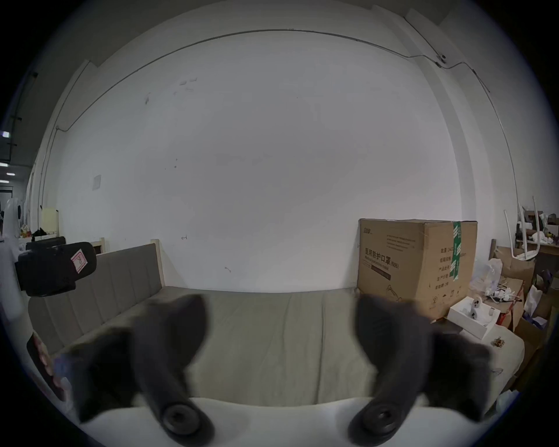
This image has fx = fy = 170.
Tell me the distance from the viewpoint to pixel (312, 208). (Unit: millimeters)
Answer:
Roughly 1066 millimeters from the viewpoint.
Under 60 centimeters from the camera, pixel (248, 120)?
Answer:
Nope
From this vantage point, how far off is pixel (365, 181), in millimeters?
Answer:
It's 1048 millimeters away.
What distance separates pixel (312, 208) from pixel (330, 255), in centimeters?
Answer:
My estimate is 34.5 centimeters.
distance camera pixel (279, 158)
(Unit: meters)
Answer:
Close to 1.052 meters.
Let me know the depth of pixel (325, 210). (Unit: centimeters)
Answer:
It's about 106.6 centimeters away.
